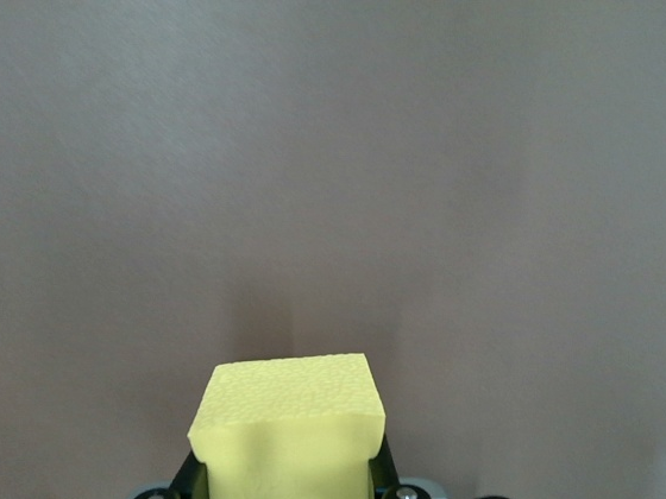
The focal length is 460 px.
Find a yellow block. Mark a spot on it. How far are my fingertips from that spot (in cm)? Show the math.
Where the fingertips would meet: at (292, 454), depth: about 16.4 cm
Yellow block: at (287, 433), depth: about 13.0 cm
Ahead = object depth - fingertip depth = 13.0 - 16.4 = -3.4 cm
Right of the fingertips: about 0.1 cm
Down from the fingertips: about -1.8 cm
Distance = sqrt(ahead^2 + right^2 + down^2) = sqrt((-3.4)^2 + 0.1^2 + (-1.8)^2) = 3.8 cm
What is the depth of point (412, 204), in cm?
20.9
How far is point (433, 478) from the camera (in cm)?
23.1
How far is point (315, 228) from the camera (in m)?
0.21
